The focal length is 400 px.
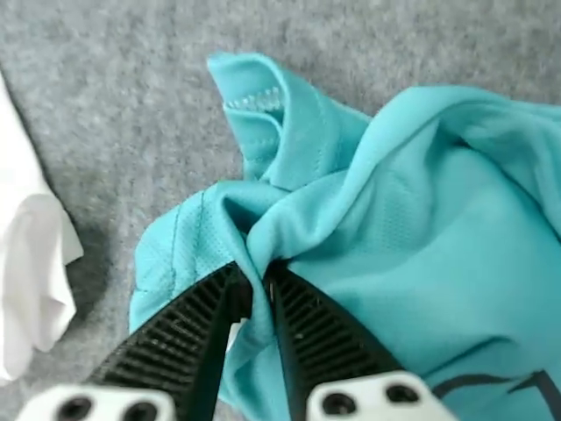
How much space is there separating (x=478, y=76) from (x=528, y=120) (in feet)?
0.080

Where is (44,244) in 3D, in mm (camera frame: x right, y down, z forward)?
(-71, 12, 126)

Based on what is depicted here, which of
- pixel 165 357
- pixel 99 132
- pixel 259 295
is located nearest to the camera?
pixel 165 357

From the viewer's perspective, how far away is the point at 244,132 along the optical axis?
0.132 metres

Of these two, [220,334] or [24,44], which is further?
[24,44]

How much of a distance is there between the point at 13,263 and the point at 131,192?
42 millimetres

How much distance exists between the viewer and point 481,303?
0.121 m

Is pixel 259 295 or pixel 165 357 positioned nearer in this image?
pixel 165 357

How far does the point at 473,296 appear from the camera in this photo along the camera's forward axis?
121 mm

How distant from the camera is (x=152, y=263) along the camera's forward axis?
130 mm

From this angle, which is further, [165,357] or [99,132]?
[99,132]

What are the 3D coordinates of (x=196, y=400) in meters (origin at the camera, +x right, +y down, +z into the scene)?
(-0.015, 0.038, 0.079)

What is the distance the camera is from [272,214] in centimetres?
12.0

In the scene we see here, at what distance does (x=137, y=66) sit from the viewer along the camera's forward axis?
0.464ft

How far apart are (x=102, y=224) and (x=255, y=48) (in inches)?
3.26

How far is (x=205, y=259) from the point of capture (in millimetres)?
127

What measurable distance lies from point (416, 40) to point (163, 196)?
0.101m

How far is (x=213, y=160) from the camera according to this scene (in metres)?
0.140

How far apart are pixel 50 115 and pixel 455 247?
14.6 cm

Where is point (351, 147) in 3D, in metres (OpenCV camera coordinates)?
(0.026, -0.018, 0.127)

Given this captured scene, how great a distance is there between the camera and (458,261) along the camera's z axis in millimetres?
122

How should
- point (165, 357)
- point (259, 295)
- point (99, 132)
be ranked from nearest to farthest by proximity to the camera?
1. point (165, 357)
2. point (259, 295)
3. point (99, 132)

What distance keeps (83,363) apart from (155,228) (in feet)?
0.206
